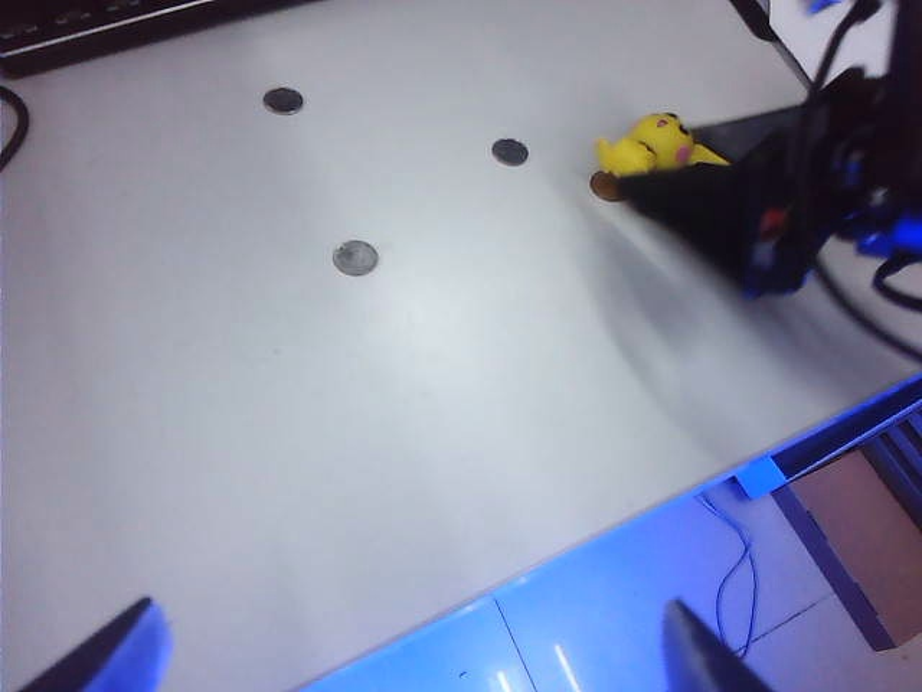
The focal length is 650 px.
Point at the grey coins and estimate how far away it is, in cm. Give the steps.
Pixel: (356, 260)
Edge pixels: (333, 258), (379, 258)
Size in the image = 379 − 333 = 46 px
Actual size ≈ 2.0 cm
Depth = focal length × actual size ÷ size in the image = 650 × 2.0 ÷ 46 = 28.3 cm
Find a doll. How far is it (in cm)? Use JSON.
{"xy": [644, 143], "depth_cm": 31.8}
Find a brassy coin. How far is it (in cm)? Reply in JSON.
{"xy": [605, 188], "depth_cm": 32.7}
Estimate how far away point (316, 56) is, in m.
0.34
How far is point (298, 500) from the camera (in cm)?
22.7
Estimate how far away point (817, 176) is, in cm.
24.2
